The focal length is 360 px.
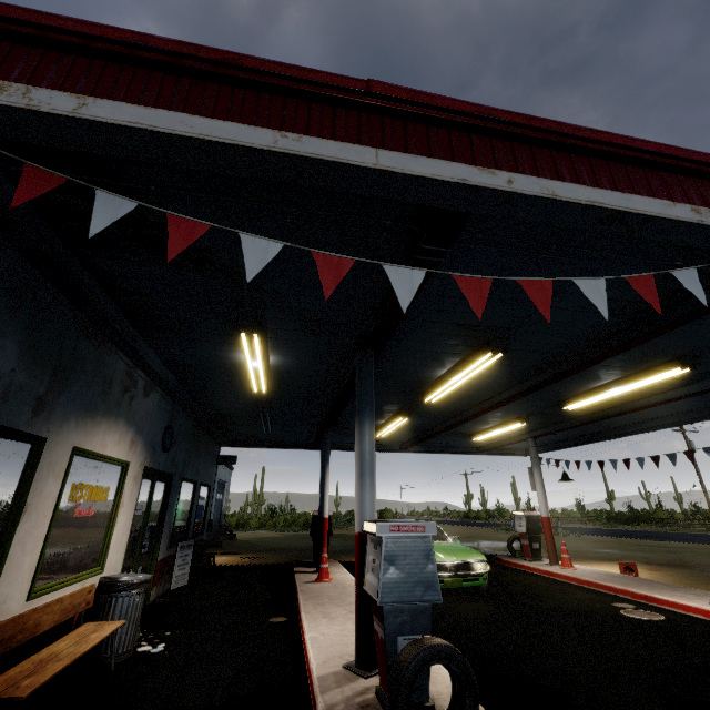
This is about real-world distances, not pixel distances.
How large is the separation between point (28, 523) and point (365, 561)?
11.6 ft

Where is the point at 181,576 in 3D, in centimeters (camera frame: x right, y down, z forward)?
(-400, 509, 817)

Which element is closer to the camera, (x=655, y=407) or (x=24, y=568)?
(x=24, y=568)

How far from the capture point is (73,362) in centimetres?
419

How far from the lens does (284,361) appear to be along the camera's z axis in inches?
254

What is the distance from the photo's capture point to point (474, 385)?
773cm

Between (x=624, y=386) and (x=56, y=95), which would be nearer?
(x=56, y=95)

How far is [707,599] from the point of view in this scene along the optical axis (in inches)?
277

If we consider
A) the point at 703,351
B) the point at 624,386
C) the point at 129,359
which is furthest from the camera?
the point at 624,386

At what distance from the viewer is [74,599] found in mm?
4301

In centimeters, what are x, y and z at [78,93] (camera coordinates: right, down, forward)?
(-172, -162, 221)

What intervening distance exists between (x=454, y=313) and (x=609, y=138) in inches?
93.6

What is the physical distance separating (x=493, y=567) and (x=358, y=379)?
1052 centimetres

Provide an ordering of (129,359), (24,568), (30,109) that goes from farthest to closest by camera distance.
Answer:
(129,359), (24,568), (30,109)

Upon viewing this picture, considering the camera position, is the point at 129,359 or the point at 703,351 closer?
the point at 129,359

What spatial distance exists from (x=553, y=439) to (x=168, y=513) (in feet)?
44.1

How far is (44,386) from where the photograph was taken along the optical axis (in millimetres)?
3730

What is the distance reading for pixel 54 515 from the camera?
158 inches

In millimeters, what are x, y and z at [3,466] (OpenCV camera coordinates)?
(-3299, 1048, 3336)

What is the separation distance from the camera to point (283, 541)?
21.7 m

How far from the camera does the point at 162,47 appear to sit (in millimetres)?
2357

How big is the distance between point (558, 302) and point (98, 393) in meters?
6.19

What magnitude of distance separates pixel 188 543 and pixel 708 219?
10.5 meters
